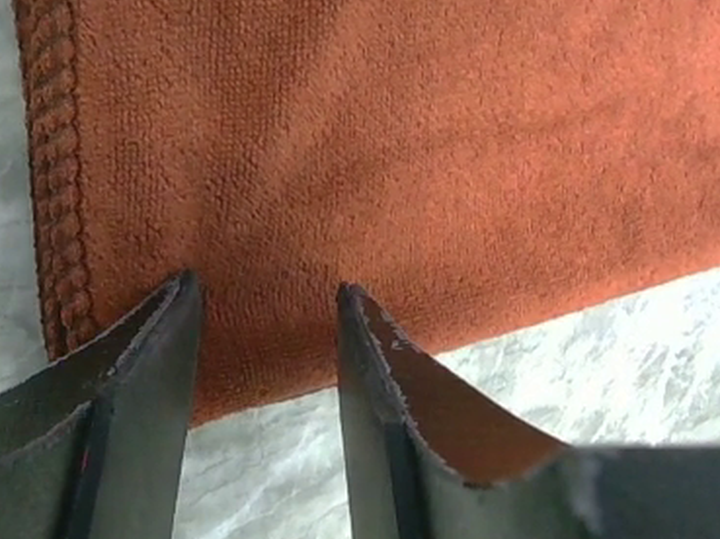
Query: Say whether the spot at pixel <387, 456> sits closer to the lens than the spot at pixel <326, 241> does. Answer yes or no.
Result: yes
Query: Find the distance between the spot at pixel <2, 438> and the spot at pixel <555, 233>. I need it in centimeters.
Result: I'd say 15.2 centimetres.
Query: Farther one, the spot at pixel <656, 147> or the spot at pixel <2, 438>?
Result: It would be the spot at pixel <656, 147>.
